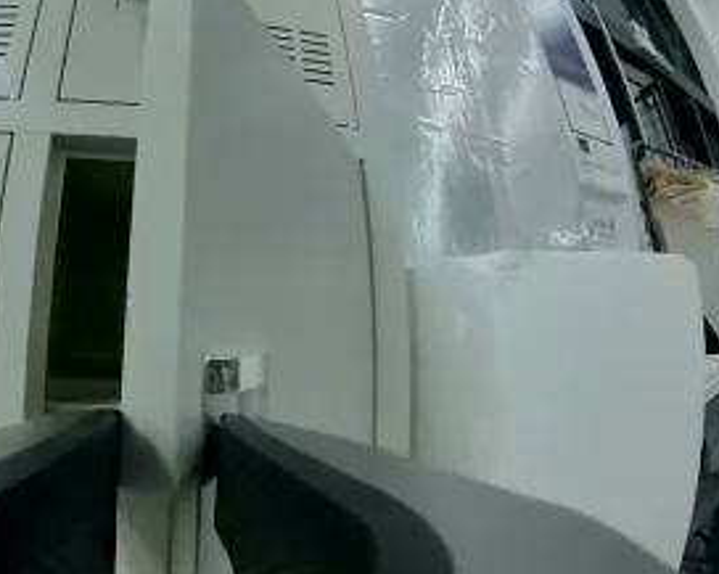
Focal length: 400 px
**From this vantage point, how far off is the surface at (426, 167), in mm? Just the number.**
494

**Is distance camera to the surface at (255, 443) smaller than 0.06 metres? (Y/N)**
N.

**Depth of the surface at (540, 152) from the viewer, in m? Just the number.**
0.626

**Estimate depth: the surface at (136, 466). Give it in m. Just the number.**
0.093

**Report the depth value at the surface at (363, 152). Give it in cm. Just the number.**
35.2

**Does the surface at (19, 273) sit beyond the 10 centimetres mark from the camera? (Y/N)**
Y.

